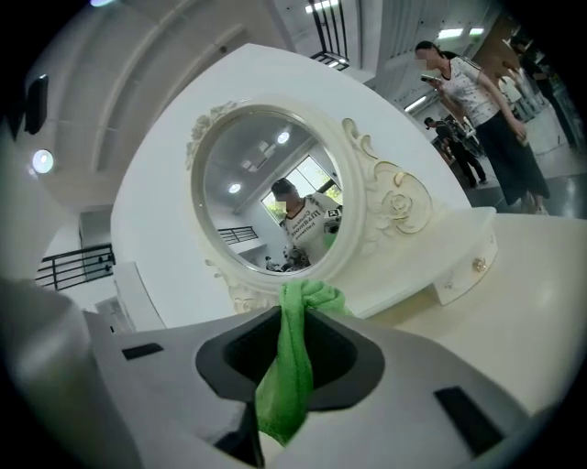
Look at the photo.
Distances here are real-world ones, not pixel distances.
direct distance pixel x=415, y=271–pixel x=356, y=122 - 37.8cm
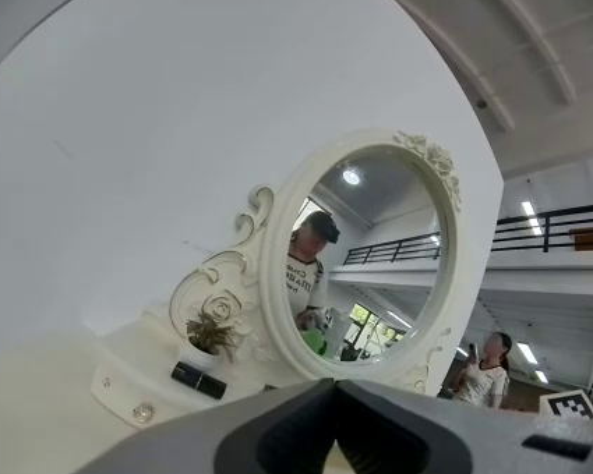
direct distance pixel x=299, y=208–pixel x=431, y=363 - 54.5cm
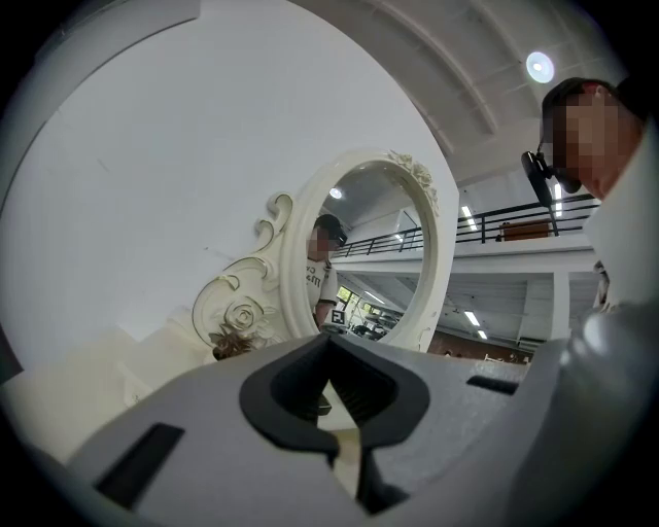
direct distance pixel x=463, y=234–pixel x=407, y=361 - 386.0cm
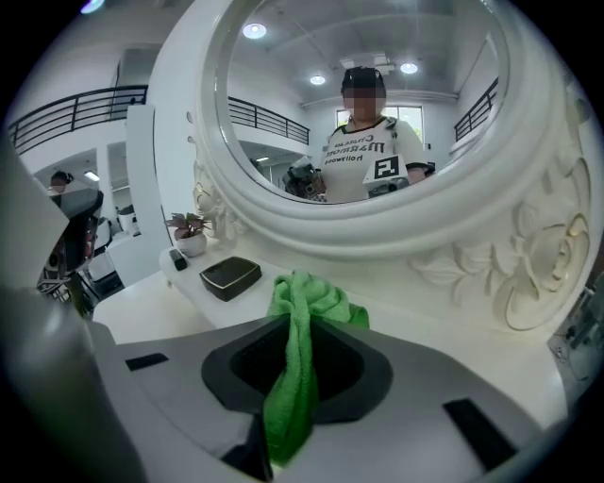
direct distance pixel x=336, y=327–pixel x=409, y=313 - 10.3cm
